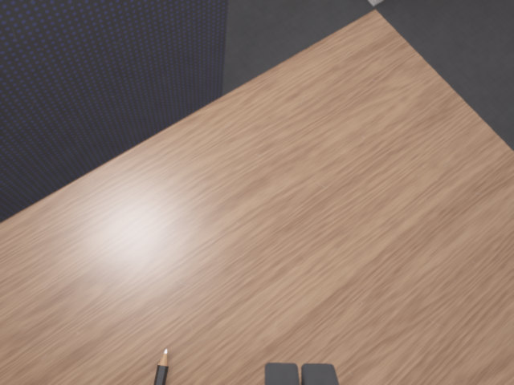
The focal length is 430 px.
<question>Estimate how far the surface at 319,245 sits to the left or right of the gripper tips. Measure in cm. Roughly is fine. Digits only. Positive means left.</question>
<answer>-4</answer>
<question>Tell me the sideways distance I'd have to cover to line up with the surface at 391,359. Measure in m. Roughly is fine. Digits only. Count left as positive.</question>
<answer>-0.10</answer>
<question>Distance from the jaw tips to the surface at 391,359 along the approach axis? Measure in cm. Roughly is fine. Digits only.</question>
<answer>23</answer>
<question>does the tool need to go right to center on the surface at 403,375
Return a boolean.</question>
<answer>true</answer>
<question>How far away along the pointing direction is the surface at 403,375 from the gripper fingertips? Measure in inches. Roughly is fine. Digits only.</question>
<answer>9</answer>
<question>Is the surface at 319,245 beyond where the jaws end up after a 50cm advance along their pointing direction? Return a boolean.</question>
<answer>false</answer>
